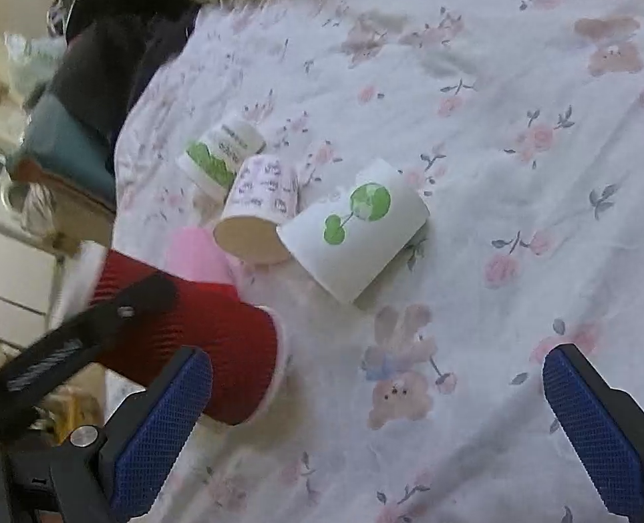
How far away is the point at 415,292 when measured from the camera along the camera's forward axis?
260 millimetres

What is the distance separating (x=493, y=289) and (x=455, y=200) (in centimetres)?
7.1

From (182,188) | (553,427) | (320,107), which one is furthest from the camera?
(182,188)

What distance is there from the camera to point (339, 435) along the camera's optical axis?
0.831 ft

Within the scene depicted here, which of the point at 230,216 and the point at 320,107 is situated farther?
the point at 320,107

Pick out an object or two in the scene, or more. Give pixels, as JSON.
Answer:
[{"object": "red cup", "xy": [192, 342]}]

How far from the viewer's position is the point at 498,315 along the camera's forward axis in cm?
21.8

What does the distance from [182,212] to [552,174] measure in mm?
412

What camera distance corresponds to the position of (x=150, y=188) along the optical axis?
22.14 inches

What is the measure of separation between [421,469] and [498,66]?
0.934 ft

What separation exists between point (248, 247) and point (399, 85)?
19.3 centimetres

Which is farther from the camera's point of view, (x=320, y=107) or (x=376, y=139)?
(x=320, y=107)

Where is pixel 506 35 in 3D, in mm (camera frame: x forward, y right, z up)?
(268, 143, 180)

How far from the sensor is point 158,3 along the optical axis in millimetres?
971

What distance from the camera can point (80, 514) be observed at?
5.2cm

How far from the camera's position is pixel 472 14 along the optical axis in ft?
0.967

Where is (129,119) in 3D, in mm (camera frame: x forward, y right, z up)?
(708, -383, 265)

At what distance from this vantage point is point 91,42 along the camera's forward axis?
779 millimetres
